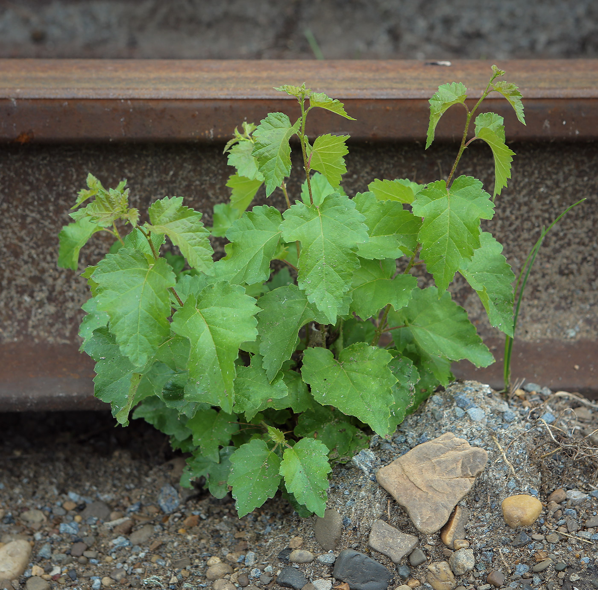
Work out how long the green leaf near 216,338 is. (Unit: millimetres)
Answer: 54
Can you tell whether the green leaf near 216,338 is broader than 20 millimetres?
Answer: yes
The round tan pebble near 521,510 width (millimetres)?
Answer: 20
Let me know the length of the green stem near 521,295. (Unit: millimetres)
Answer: 119
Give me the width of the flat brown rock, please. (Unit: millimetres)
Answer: 49
